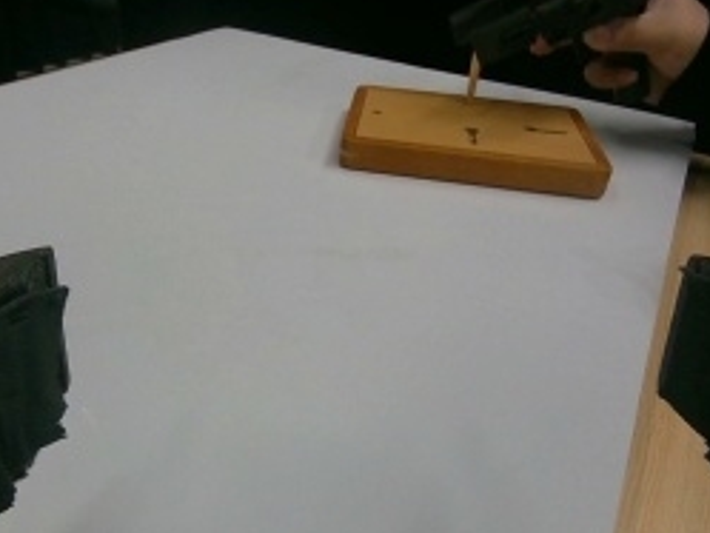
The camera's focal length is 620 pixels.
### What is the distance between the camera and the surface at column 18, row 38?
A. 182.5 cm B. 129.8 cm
A. 182.5 cm

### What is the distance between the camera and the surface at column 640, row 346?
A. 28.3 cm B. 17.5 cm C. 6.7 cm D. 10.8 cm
A. 28.3 cm

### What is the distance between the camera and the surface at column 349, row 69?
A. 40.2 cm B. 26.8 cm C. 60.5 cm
C. 60.5 cm

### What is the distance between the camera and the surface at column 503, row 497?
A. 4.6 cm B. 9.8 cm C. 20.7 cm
C. 20.7 cm

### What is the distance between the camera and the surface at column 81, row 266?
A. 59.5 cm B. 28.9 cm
B. 28.9 cm

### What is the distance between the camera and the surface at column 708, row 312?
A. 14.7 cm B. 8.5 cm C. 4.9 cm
B. 8.5 cm

